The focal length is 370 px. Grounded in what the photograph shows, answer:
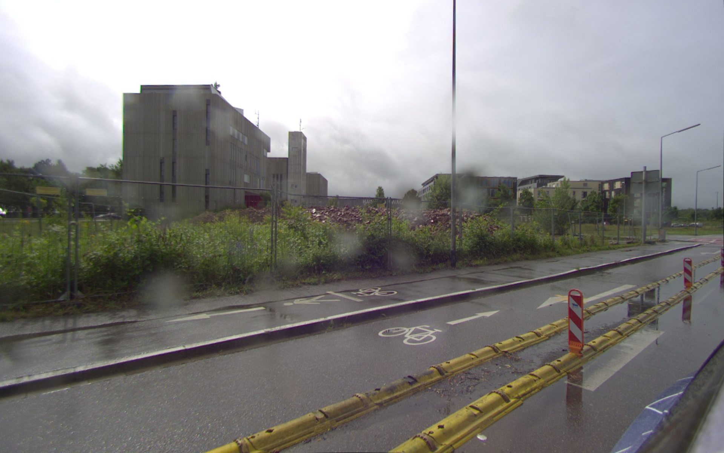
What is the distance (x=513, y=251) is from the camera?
572 inches

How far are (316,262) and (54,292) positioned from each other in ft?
16.2

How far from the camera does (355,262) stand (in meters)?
9.58

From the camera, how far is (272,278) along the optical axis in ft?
25.8

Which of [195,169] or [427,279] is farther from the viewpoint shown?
[195,169]

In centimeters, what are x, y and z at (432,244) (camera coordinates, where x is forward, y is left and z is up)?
(1162, -235, -68)

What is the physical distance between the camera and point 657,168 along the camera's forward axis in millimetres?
25100

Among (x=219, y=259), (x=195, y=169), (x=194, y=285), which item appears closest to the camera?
(x=194, y=285)

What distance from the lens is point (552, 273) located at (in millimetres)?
10819

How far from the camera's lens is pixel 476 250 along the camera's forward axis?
43.1ft

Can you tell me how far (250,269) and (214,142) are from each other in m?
68.7

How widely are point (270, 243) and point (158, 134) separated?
72417 millimetres

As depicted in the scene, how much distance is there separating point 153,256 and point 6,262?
7.02 ft

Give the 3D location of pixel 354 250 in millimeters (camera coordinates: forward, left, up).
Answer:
(9817, 81, -726)

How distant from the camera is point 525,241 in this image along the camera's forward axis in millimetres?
15219

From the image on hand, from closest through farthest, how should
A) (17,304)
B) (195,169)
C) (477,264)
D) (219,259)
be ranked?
(17,304) → (219,259) → (477,264) → (195,169)

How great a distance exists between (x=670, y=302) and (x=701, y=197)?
58.8 m

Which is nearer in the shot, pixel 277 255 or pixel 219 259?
pixel 219 259

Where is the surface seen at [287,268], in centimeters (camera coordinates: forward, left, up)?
(843, 157, -100)

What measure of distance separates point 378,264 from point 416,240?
57.4 inches

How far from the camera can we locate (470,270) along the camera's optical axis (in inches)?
435

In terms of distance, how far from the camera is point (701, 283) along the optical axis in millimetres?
9297

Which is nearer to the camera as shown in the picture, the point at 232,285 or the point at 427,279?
the point at 232,285
